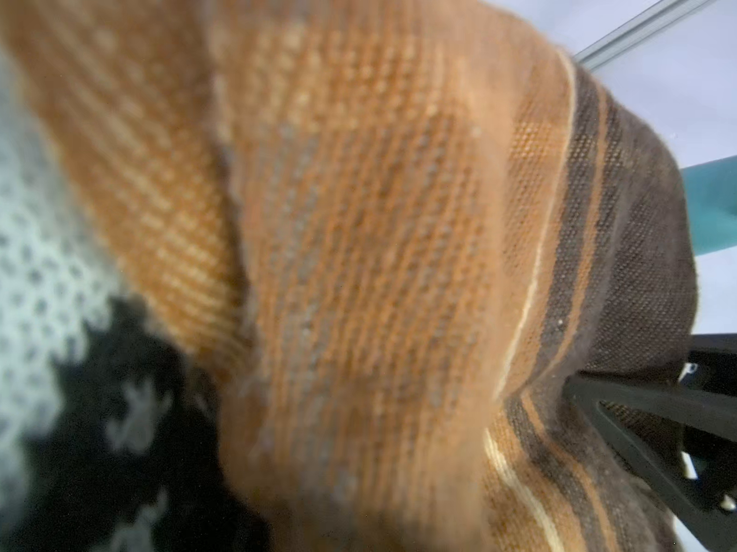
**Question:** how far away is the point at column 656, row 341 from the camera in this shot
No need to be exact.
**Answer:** 6in

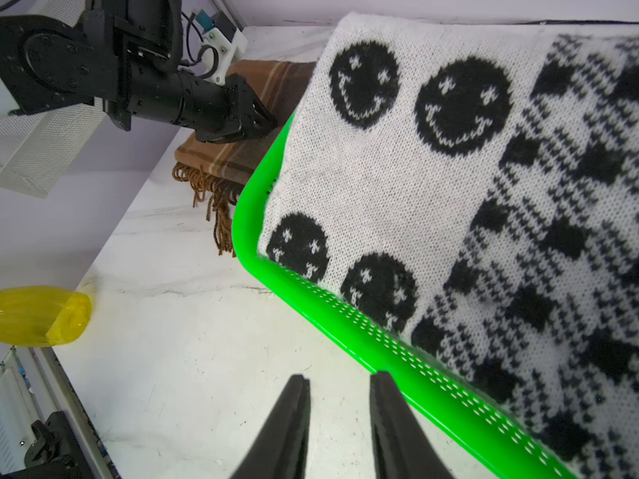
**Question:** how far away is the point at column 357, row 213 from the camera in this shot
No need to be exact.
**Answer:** 8in

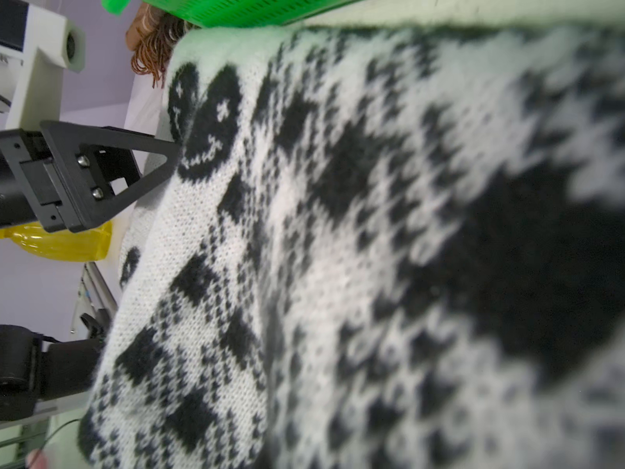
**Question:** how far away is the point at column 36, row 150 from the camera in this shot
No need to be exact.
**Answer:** 8in

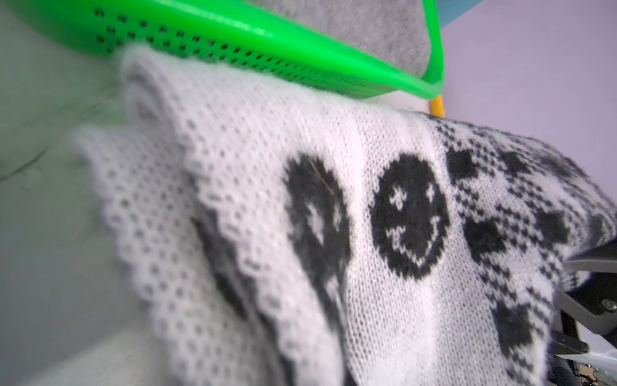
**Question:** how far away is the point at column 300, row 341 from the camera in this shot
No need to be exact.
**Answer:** 2in

